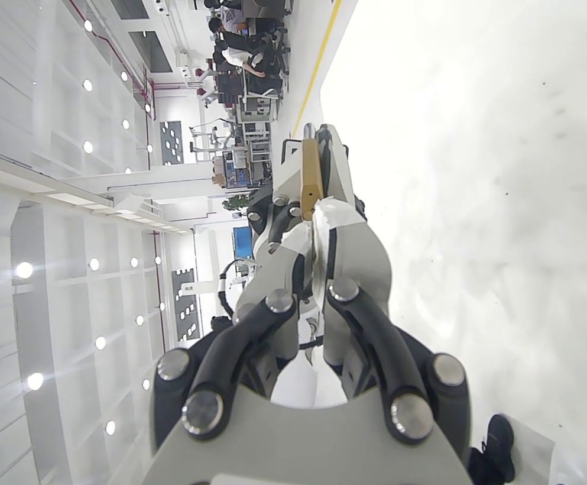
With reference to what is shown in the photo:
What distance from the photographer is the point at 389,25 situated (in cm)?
36.0

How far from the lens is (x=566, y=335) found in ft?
0.679

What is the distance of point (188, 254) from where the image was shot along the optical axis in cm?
643.8

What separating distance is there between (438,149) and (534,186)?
0.402ft

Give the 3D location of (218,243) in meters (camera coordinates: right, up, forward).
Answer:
(-1.653, -0.007, 6.453)

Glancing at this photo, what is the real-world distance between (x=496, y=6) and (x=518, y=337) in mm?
291

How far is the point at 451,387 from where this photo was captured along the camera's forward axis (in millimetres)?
66

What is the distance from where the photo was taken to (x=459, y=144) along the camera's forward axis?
0.927 ft

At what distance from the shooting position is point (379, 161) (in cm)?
45.8

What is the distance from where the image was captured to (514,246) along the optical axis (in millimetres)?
240

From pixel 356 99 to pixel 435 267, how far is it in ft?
1.095

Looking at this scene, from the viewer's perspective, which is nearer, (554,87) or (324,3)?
(554,87)

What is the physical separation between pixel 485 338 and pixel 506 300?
0.060 metres

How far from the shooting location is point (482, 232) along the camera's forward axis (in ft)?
0.899

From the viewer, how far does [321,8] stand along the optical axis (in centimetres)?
252.2

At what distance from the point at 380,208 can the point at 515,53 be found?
29.5cm

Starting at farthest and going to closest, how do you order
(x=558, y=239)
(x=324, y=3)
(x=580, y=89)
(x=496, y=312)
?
(x=324, y=3) → (x=496, y=312) → (x=558, y=239) → (x=580, y=89)

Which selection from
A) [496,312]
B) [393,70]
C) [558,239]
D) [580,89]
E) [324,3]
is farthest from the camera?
[324,3]

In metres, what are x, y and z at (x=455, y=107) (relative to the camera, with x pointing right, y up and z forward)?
(0.169, 0.139, 0.277)

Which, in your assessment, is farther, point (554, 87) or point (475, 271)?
point (475, 271)

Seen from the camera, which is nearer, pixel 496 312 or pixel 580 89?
pixel 580 89

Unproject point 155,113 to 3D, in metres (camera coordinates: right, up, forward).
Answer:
(-3.133, 2.934, 6.201)

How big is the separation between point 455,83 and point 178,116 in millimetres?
7132
